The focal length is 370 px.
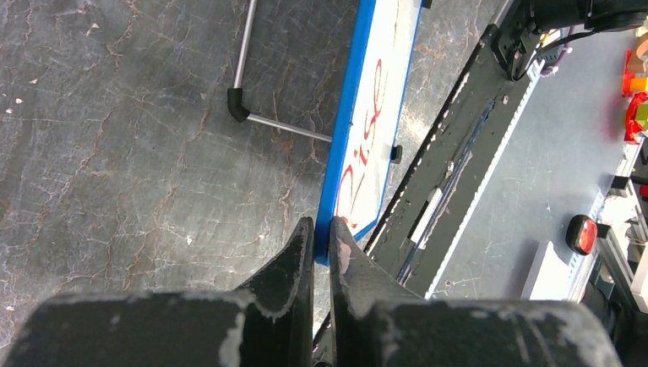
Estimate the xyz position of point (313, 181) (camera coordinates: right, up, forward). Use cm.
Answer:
(-0.9, 0.2, 32.5)

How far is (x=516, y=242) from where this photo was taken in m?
0.544

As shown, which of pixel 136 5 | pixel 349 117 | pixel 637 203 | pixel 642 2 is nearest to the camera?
pixel 349 117

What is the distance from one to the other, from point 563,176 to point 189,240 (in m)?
0.606

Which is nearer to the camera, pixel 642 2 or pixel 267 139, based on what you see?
pixel 267 139

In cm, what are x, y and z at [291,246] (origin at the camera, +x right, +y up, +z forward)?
(-1.0, -1.9, 11.0)

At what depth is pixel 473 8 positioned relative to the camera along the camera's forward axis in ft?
1.358

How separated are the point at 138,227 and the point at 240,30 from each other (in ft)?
0.519

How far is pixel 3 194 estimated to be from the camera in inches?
8.14

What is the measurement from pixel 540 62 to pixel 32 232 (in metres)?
0.599

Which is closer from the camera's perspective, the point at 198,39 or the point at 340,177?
the point at 340,177

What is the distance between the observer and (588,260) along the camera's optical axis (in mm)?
711

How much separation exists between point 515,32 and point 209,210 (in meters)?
0.426

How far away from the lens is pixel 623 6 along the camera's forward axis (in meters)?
0.370

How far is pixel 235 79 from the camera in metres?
0.270

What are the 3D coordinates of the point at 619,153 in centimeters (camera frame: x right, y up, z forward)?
(60.6, 6.2, 73.6)

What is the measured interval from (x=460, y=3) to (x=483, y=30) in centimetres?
5.3

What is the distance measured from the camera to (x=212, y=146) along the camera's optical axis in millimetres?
269

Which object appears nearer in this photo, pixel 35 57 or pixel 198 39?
pixel 35 57

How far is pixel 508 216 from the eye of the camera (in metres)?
0.521

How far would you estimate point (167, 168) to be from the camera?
0.254 meters

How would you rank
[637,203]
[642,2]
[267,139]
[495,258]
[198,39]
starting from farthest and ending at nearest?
1. [637,203]
2. [495,258]
3. [642,2]
4. [267,139]
5. [198,39]

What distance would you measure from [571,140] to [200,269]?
619 mm
